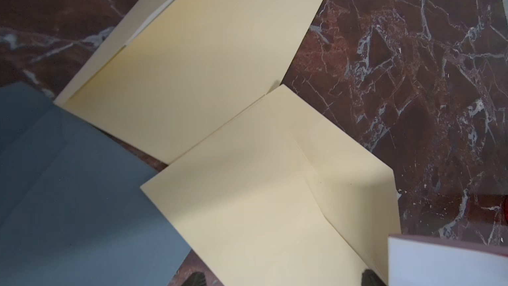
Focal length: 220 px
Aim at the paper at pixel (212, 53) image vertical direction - Up.
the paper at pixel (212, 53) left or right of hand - Left.
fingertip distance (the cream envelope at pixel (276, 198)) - 91 millimeters.
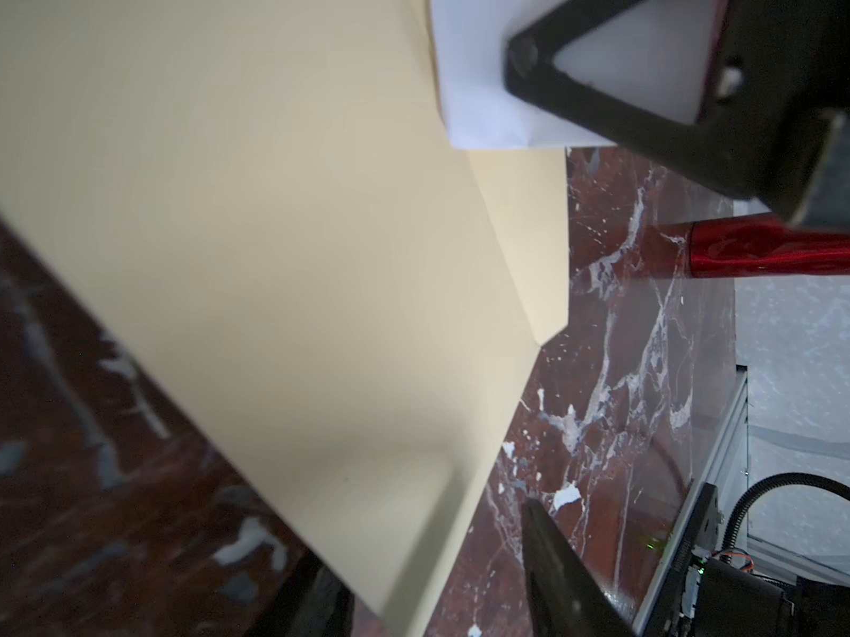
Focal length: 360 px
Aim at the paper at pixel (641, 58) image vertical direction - Up.
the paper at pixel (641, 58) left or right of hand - Right.
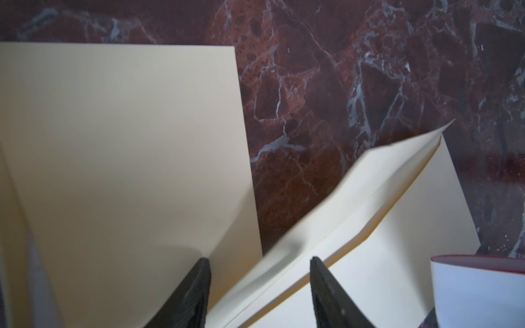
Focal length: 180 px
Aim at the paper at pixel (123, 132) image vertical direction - Up.
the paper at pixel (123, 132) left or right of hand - Left.
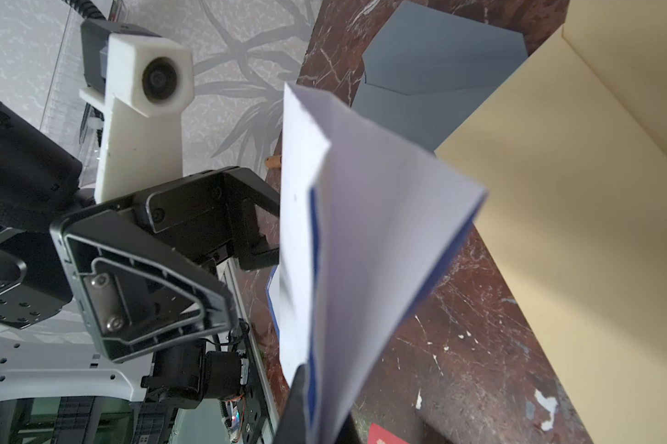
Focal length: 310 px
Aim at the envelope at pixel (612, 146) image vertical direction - Up.
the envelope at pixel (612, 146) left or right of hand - Right.
